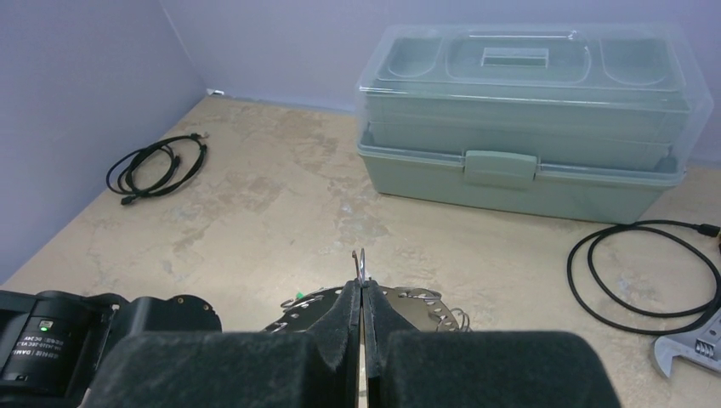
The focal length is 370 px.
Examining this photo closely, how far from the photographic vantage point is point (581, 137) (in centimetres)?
44.7

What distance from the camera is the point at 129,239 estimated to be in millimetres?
672

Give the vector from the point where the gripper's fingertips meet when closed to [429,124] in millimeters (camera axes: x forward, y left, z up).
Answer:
(356, -87, 142)

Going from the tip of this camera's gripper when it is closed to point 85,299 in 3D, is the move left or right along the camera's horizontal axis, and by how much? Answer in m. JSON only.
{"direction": "left", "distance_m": 0.238}

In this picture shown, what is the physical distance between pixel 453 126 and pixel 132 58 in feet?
2.401

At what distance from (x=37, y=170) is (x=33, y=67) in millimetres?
183

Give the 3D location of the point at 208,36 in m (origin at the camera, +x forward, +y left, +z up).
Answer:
(0.847, 0.367, 0.398)

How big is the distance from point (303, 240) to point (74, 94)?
55.2 centimetres

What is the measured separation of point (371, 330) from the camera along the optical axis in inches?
3.51

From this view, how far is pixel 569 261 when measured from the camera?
0.509 meters

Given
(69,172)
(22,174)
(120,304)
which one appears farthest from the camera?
(69,172)

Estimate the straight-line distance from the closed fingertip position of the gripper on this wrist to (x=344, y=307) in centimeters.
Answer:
4.3

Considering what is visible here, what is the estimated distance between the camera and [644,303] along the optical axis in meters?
0.462

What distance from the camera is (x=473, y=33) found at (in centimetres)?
53.4

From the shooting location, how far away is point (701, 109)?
390mm

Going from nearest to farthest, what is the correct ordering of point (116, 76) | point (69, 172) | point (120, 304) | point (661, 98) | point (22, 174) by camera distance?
point (120, 304) < point (661, 98) < point (22, 174) < point (69, 172) < point (116, 76)

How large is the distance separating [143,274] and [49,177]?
0.299 m

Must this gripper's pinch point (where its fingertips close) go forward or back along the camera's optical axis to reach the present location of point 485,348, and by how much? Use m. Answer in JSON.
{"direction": "back", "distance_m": 0.114}

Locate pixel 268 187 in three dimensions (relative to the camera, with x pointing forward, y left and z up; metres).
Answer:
(0.703, 0.189, 0.041)

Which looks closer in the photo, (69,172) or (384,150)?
(384,150)

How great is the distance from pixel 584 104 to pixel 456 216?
9.52 inches

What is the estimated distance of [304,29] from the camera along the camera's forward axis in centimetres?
72.6

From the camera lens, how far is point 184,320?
0.933 feet

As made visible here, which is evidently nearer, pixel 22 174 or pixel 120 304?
pixel 120 304

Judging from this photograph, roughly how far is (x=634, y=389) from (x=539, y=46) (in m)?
0.431

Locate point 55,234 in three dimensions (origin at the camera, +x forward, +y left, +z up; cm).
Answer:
(72.1, 61.7, -5.0)

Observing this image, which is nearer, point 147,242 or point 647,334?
point 647,334
